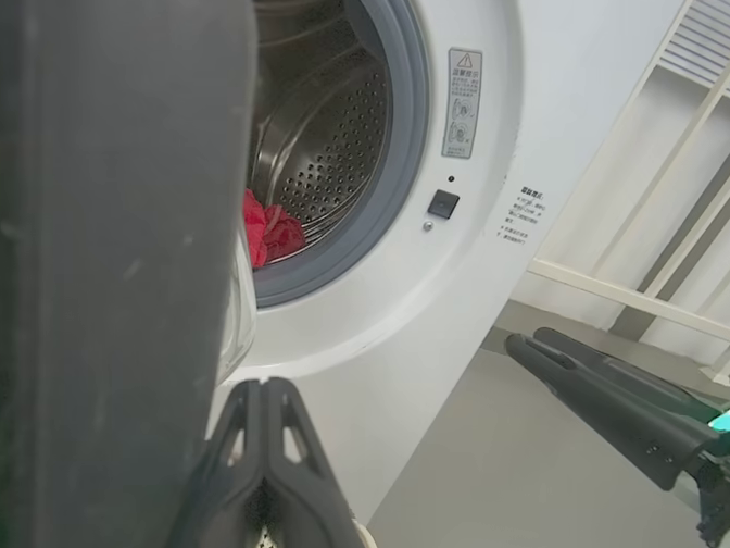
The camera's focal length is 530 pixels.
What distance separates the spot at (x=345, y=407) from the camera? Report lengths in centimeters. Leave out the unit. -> 54.1
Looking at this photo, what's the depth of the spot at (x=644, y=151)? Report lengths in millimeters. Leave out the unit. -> 1422
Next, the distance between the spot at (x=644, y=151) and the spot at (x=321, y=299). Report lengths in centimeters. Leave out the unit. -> 119.7
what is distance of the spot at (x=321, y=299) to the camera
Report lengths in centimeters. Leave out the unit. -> 50.4
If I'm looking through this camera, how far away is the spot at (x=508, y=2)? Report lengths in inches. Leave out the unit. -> 16.1
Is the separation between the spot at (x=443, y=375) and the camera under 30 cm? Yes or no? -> no
